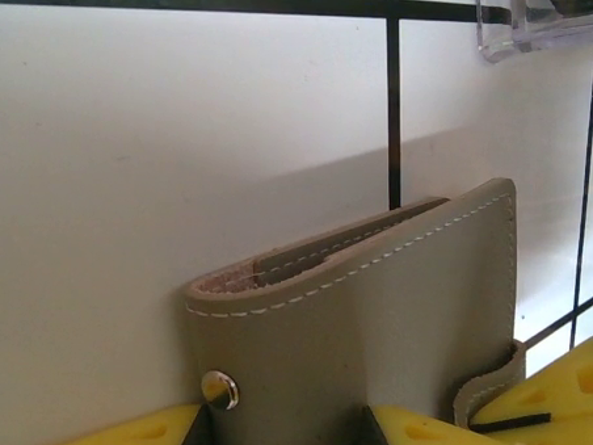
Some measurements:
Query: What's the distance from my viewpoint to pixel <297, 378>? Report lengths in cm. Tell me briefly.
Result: About 8.2 cm from the camera.
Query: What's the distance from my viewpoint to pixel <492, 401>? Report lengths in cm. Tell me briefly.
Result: About 11.3 cm from the camera.
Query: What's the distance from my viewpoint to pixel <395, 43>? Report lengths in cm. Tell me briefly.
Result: About 10.9 cm from the camera.
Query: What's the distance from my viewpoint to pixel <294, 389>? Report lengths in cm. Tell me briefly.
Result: About 8.2 cm from the camera.
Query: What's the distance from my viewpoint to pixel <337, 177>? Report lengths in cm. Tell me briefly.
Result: About 10.5 cm from the camera.
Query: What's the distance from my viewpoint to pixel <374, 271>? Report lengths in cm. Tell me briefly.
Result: About 8.9 cm from the camera.
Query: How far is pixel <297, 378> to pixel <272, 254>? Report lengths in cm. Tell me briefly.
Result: Just about 2.3 cm.
